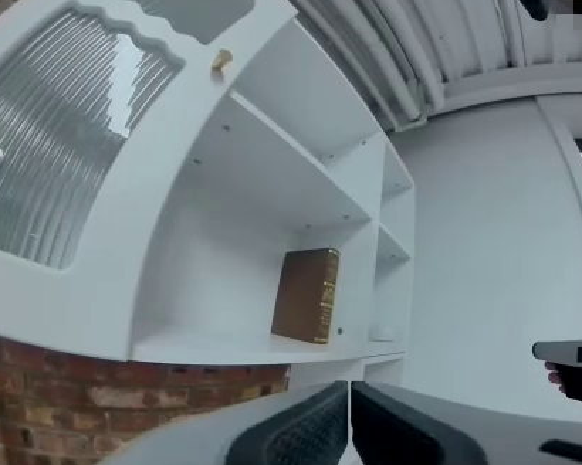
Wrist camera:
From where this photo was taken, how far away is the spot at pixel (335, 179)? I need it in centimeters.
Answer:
It's 41.3 cm away.
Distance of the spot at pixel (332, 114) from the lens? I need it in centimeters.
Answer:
It's 60.9 cm away.
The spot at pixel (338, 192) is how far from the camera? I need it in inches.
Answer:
17.0 in from the camera.
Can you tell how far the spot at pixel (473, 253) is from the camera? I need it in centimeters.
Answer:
Estimated at 75.8 cm.
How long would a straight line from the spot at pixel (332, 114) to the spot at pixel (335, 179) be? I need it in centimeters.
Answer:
Estimated: 31.8 cm.
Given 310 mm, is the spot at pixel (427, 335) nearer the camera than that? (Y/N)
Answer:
N
